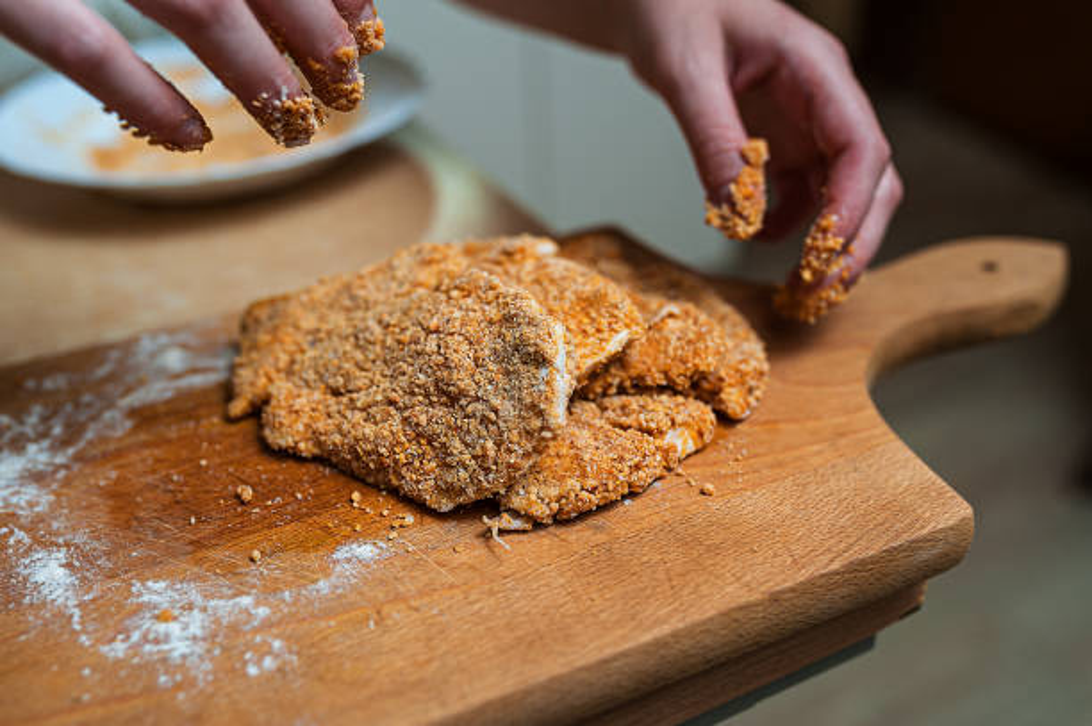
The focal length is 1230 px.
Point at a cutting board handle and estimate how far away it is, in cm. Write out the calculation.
Position in the image: (957, 297)
Edge pixels: (855, 327), (1067, 263)
Size in pixels = √((1067 - 855)² + (327 - 263)²) = 221 px
Actual size ≈ 9.6 cm
Distance from the camera = focal length × actual size / size in pixels = 1230 × 9.6 / 221 = 53.4 cm
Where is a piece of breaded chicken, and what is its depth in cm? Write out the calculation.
Position in the image: (607, 455)
Edge pixels: (498, 521), (707, 405)
Size in pixels = √((707 - 498)² + (521 - 405)²) = 239 px
Actual size ≈ 8.3 cm
Distance from the camera = focal length × actual size / size in pixels = 1230 × 8.3 / 239 = 42.7 cm
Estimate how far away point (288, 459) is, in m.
0.45
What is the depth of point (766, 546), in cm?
40.9
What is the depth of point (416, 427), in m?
0.43
